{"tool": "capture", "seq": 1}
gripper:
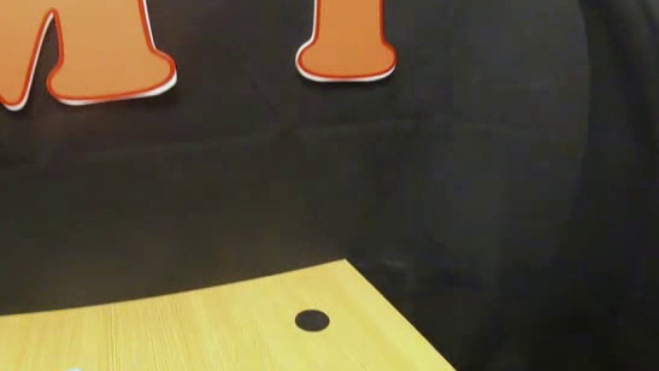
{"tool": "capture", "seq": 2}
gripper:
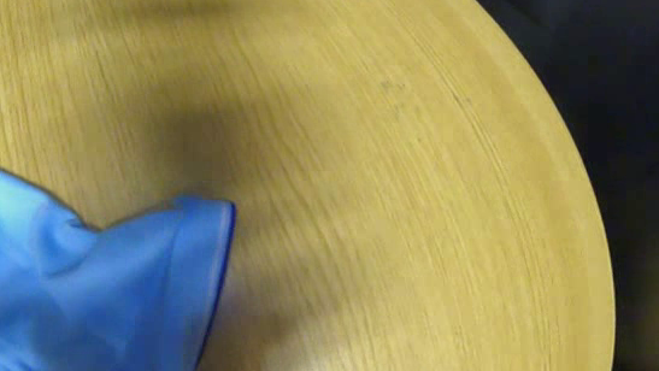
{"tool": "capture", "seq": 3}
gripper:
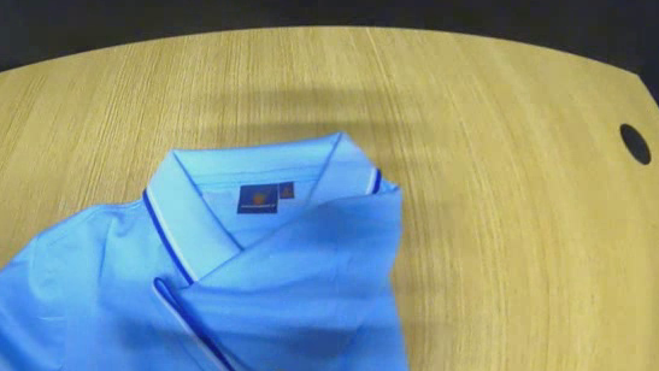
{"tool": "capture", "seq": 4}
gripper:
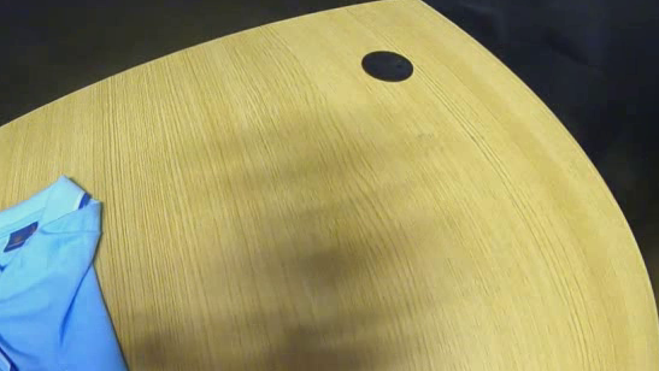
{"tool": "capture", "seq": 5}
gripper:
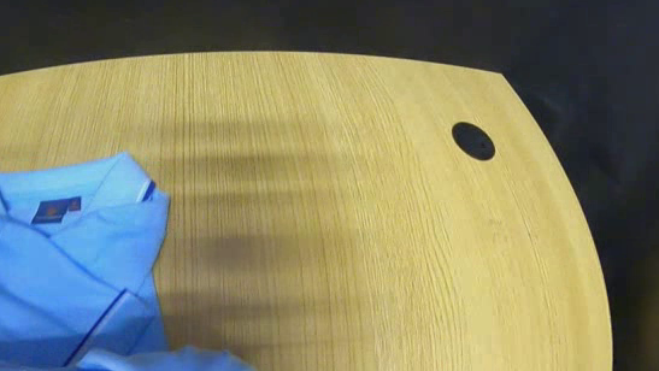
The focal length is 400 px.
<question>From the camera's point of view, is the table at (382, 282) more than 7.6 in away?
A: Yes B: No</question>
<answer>A</answer>
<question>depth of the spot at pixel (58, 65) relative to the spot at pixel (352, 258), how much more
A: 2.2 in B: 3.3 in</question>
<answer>A</answer>
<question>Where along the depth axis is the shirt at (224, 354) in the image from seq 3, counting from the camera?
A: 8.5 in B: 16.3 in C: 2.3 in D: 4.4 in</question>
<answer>A</answer>
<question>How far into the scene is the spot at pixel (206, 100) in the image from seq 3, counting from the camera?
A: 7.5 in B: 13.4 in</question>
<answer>B</answer>
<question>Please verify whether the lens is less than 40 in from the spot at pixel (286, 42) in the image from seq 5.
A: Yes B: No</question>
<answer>A</answer>
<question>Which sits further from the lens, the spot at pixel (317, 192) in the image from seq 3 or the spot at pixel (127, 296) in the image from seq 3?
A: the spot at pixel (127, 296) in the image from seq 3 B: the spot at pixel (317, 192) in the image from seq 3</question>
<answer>B</answer>
